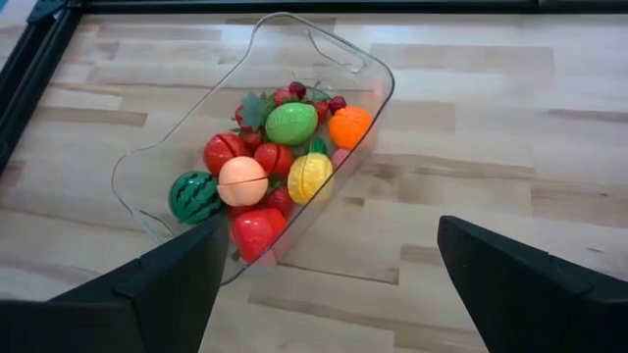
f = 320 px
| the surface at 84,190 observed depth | 43.0 cm. |
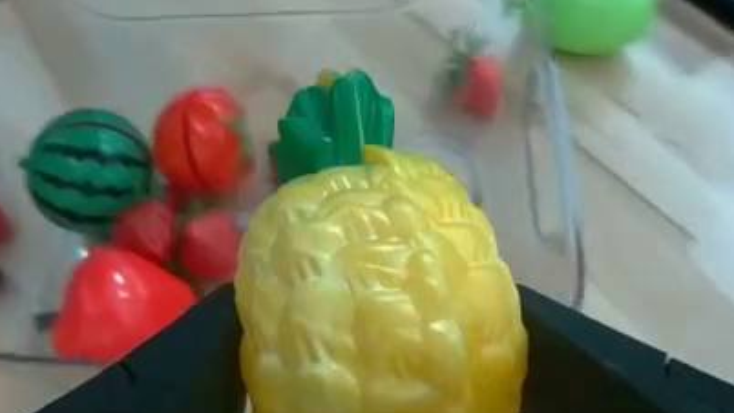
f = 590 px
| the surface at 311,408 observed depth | 7.8 cm. |
